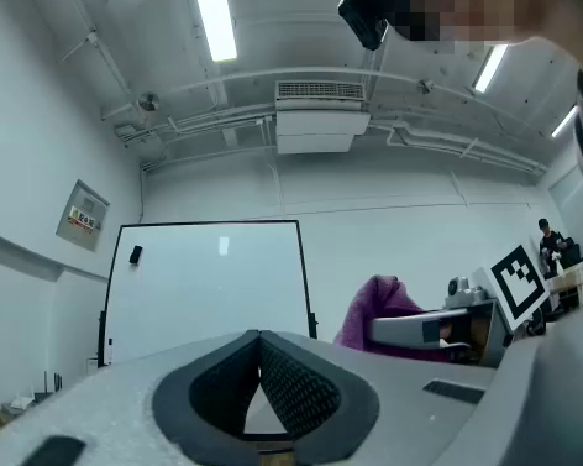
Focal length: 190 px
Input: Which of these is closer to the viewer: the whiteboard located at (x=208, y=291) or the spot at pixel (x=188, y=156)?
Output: That would be the whiteboard located at (x=208, y=291).
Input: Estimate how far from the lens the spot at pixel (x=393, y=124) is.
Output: That's 186.1 centimetres.
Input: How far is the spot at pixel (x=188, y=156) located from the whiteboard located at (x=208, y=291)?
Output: I get 201.0 centimetres.
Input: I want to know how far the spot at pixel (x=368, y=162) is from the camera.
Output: About 234.3 centimetres.
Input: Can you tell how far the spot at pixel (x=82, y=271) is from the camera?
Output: The camera is 98.5 centimetres from the spot at pixel (x=82, y=271).
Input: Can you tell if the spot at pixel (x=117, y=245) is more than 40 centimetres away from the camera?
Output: yes
